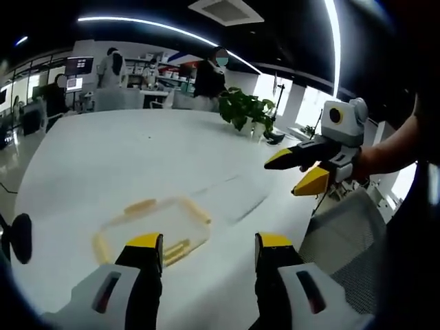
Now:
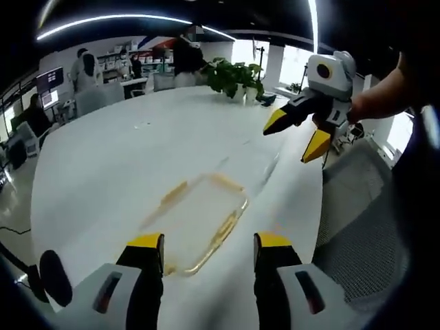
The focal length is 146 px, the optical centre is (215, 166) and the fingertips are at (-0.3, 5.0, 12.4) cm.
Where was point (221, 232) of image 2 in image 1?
[165, 255]
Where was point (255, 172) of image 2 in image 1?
[232, 208]
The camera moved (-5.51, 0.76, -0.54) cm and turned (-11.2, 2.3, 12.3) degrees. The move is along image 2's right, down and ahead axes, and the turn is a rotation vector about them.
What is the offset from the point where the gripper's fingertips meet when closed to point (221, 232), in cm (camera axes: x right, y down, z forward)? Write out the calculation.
Same point in image 1: (165, 255)
Lens distortion: too large to triangulate
Depth by eye ≈ 17.8 cm
Right of the camera ≈ 0.8 cm
Down from the camera ≈ 8.7 cm
From the fingertips = (right, down, depth) - fingertips = (0.8, 8.7, 17.8) - (-0.3, 5.0, 12.4) = (1.1, 3.7, 5.4) cm
Is that point where the fingertips would close? no
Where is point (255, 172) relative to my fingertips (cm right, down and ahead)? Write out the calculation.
Same point in image 1: (232, 208)
Lens distortion: small
Corrected for the turn = (232, 208) rotated by (11.2, -2.3, -12.3) degrees = (231, 175)
Parallax in x = 231 - 255 = -24 px
Pixels from centre = 231 - 215 = 16 px
Depth = (focal length × move right - pixels from centre × move ahead) / parallax = (146 × (-5.51) - 16 × (-0.54)) / (-24) = (-804.46 - (-8.64)) / (-24) = -795.82 / (-24) = 33.2 cm
Right of the camera ≈ 9.4 cm
Down from the camera ≈ 1.5 cm
From the fingertips = (right, down, depth) - fingertips = (9.4, 1.5, 33.2) - (-0.3, 5.0, 12.4) = (9.7, -3.5, 20.8) cm
Is that point where the fingertips would close? no
